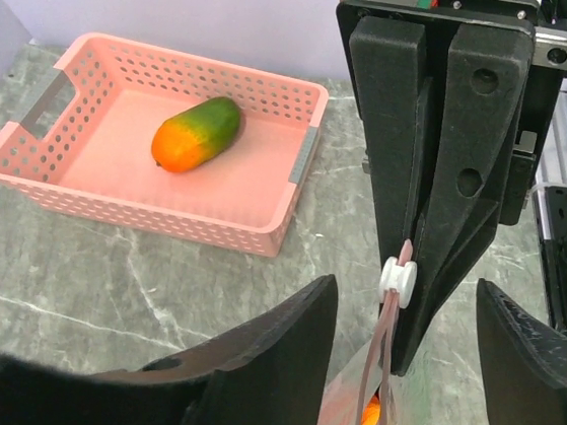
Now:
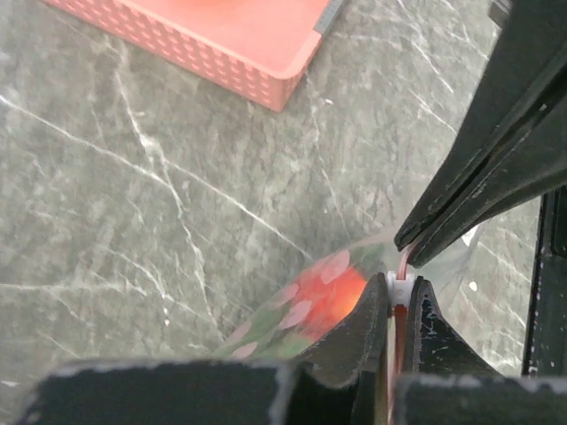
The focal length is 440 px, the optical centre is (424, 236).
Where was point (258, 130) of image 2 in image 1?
[258, 278]
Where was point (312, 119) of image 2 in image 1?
[307, 255]
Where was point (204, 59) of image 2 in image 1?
[199, 230]
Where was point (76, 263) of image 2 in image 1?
out of view
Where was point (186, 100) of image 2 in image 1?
[190, 268]
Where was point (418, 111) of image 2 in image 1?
hidden
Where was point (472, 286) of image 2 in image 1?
hidden
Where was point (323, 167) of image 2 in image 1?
hidden
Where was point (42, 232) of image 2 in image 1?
hidden
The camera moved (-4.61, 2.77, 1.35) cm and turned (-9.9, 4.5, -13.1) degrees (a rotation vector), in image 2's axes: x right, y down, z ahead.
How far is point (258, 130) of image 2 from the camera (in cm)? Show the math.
In image 1: (258, 278)
Lens distortion: small
Without the rotation = (258, 278) rotated by (9.9, -4.5, 13.1) degrees = (220, 158)
Parallax in x = 220 - 258 = -38 px
Pixels from centre = 220 - 424 = -204 px
Depth = (focal length * move right - pixels from centre * move ahead) / parallax = (440 * (-4.61) - (-204) * 1.35) / (-38) = (-2028.4 - (-275.4)) / (-38) = -1753 / (-38) = 46.1 cm
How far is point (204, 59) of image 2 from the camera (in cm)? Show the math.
In image 1: (199, 230)
Lens distortion: small
Without the rotation = (199, 230) rotated by (9.9, -4.5, 13.1) degrees = (163, 92)
Parallax in x = 163 - 204 = -41 px
Pixels from centre = 163 - 424 = -261 px
Depth = (focal length * move right - pixels from centre * move ahead) / parallax = (440 * (-4.61) - (-261) * 1.35) / (-41) = (-2028.4 - (-352.35)) / (-41) = -1676.05 / (-41) = 40.9 cm
